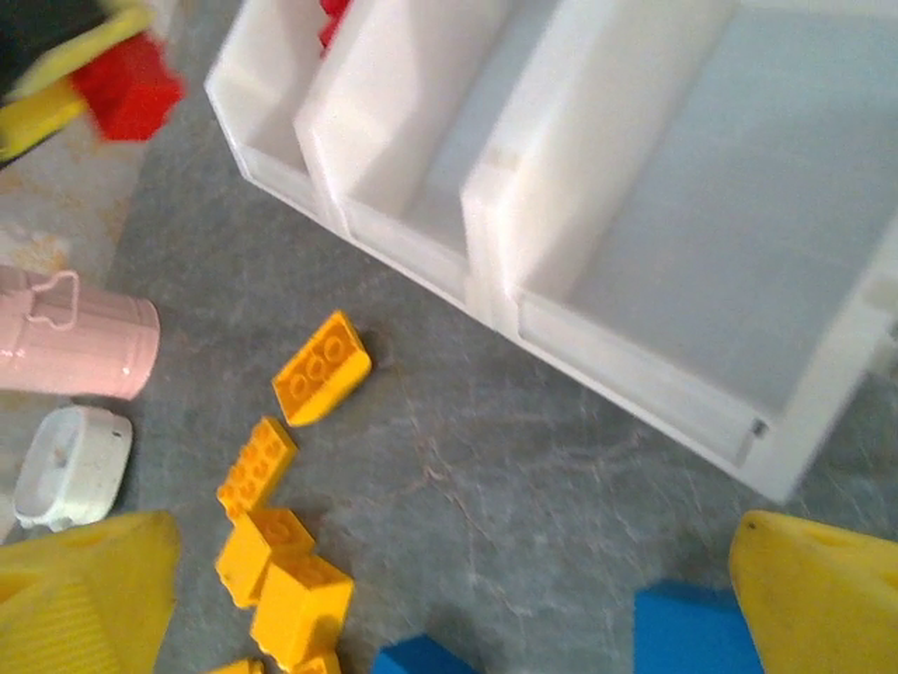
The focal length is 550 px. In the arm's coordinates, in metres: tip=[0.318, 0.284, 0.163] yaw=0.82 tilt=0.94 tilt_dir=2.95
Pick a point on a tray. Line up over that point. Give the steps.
Tray: pixel (618, 358)
Spot straight below the gripper: (680, 518)
Gap right in the image ~ -0.004 m
Gap up in the image ~ 0.054 m
Image right, in the arm's axes = (cos(yaw), sin(yaw)) = (cos(0.82), sin(0.82)) = (0.682, 0.731)
Image up, in the arm's axes = (-sin(yaw), cos(yaw)) = (-0.731, 0.682)
Move = gap right * image right + gap up * image up = -0.004 * (0.682, 0.731) + 0.054 * (-0.731, 0.682) = (-0.042, 0.034) m
Goal = tip + move = (0.318, 0.284) + (-0.042, 0.034) = (0.276, 0.318) m
Length of the move = sqrt((-0.042)**2 + 0.034**2) = 0.054 m
Lined up before moving (within 0.02 m)? 0.054 >= 0.02, so no
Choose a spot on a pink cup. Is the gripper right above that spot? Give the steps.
Pink cup: pixel (70, 344)
Spot straight below the gripper: (680, 518)
Gap right in the image ~ -0.400 m
Gap up in the image ~ 0.116 m
Image right, in the arm's axes = (cos(yaw), sin(yaw)) = (cos(0.82), sin(0.82)) = (0.682, 0.731)
Image up, in the arm's axes = (-sin(yaw), cos(yaw)) = (-0.731, 0.682)
Move = gap right * image right + gap up * image up = -0.400 * (0.682, 0.731) + 0.116 * (-0.731, 0.682) = (-0.358, -0.213) m
Goal = tip + move = (0.318, 0.284) + (-0.358, -0.213) = (-0.040, 0.071) m
Length of the move = sqrt((-0.358)**2 + (-0.213)**2) = 0.417 m
Lined up (within 0.02 m)? 0.417 >= 0.02, so no
